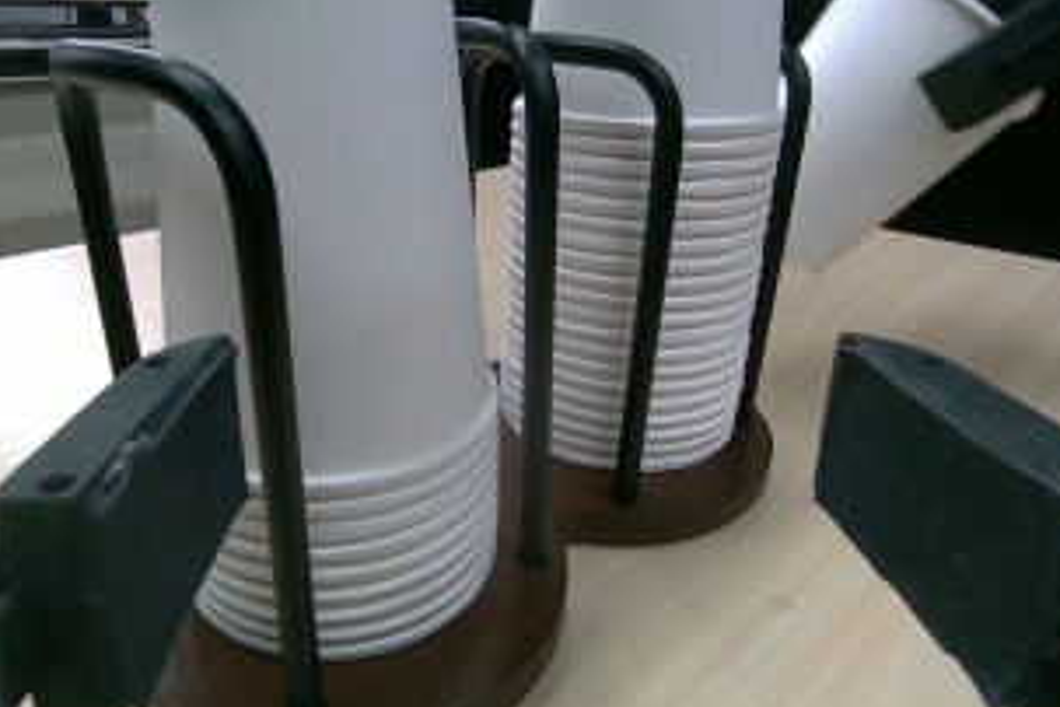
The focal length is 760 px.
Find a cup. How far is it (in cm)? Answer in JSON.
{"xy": [900, 19], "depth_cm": 24.0}
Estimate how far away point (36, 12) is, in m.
1.696
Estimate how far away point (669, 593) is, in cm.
19.3
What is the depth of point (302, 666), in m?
0.138
